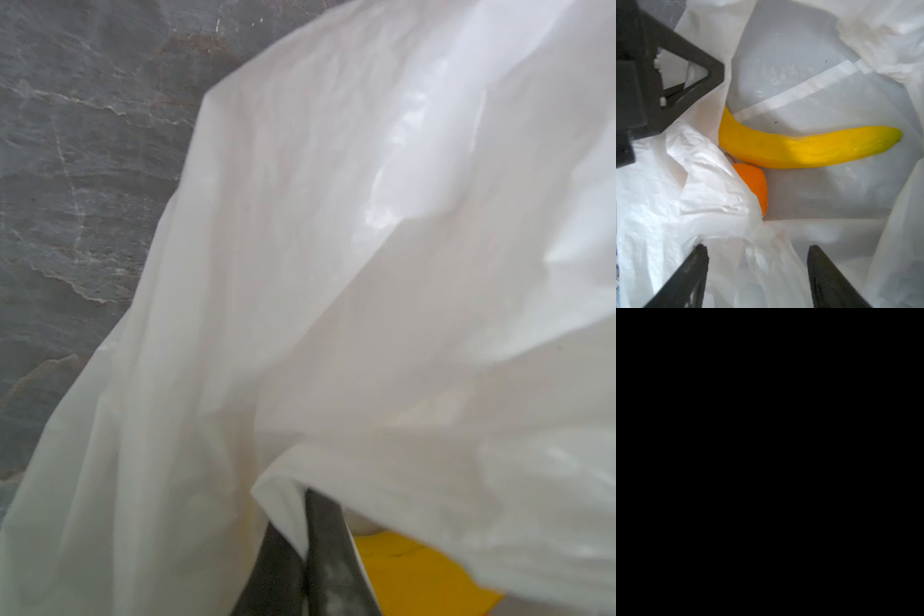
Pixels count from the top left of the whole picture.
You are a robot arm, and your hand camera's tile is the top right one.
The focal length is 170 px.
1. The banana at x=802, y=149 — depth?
about 0.157 meters
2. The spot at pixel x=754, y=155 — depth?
about 0.159 meters
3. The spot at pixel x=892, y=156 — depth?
about 0.163 meters
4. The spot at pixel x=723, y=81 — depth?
about 0.158 meters
